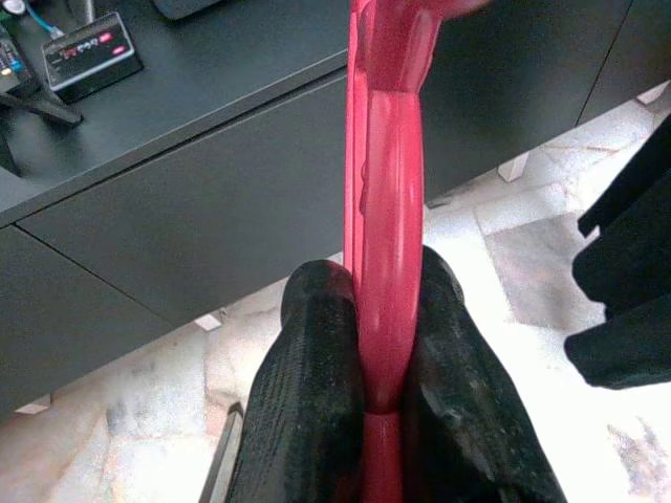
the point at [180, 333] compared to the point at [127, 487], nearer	The point at [127, 487].
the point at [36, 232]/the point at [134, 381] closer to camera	The point at [36, 232].
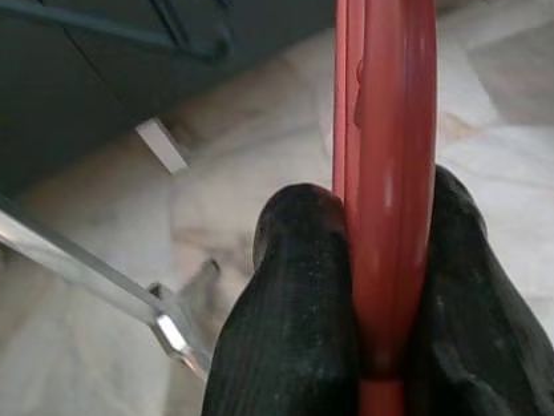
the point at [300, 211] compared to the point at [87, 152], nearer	The point at [300, 211].
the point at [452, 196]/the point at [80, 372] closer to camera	The point at [452, 196].
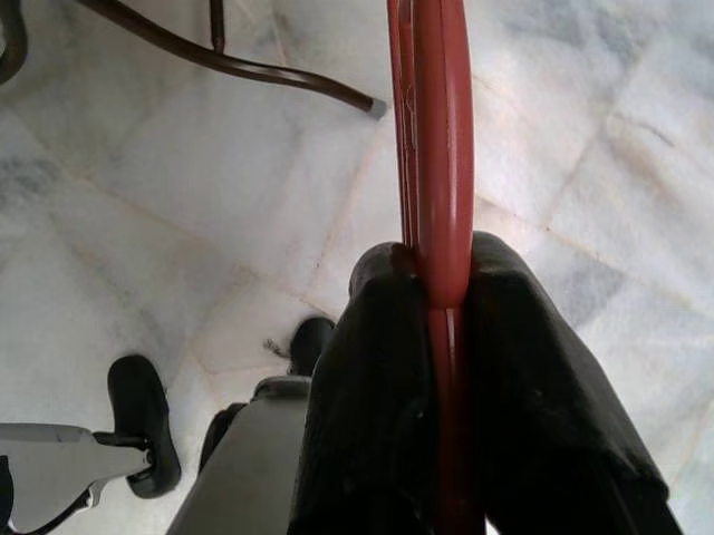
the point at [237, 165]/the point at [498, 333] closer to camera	The point at [498, 333].
